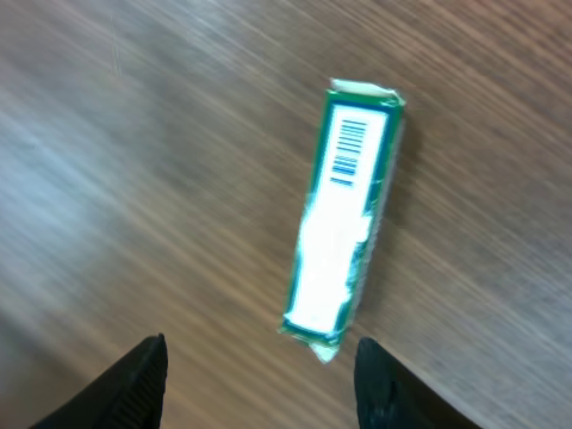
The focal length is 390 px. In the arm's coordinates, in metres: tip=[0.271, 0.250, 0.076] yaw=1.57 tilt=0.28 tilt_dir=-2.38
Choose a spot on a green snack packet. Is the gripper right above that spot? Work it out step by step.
Green snack packet: at (362, 123)
Spot straight below the gripper: (297, 249)
Error right in the image ≈ 0.024 m
Error up in the image ≈ 0.055 m
Image right, in the arm's axes = (cos(yaw), sin(yaw)) = (cos(1.57), sin(1.57)) = (0.001, 1.000)
Image up, in the arm's axes = (-sin(yaw), cos(yaw)) = (-1.000, 0.001)
Move = error right × image right + error up × image up = 0.024 × (0.001, 1.000) + 0.055 × (-1.000, 0.001) = (-0.055, 0.024) m
Goal = tip + move = (0.271, 0.250) + (-0.055, 0.024) = (0.216, 0.274) m
Length of the move = √((-0.055)² + 0.024²) = 0.060 m
Lined up (within 0.02 m)? 0.060 ≥ 0.02, so no
